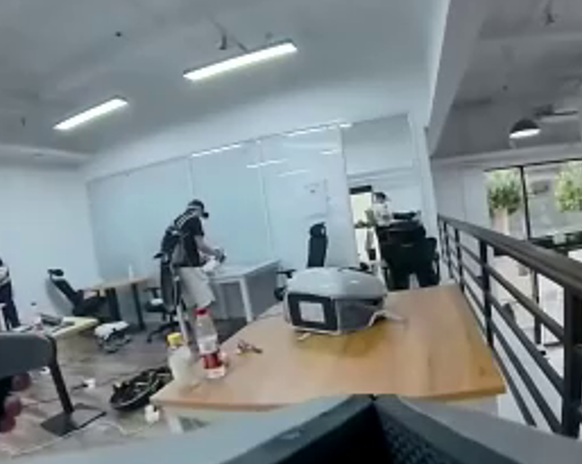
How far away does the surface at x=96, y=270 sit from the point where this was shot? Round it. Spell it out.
five hundred eighty-one centimetres
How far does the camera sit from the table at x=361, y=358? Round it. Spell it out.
one hundred two centimetres
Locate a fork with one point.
no fork visible
